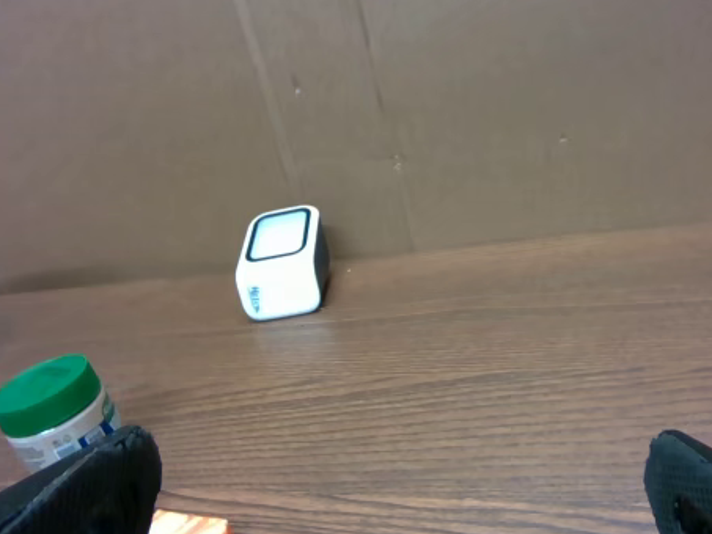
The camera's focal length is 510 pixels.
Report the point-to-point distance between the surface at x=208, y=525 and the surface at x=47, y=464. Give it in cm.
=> About 15.3 centimetres.
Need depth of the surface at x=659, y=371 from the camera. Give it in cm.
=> Its depth is about 34.8 centimetres.
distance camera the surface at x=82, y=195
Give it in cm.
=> The camera is 80.1 centimetres from the surface at x=82, y=195.
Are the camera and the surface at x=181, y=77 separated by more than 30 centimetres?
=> yes
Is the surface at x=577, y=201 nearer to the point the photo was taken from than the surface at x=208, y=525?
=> no
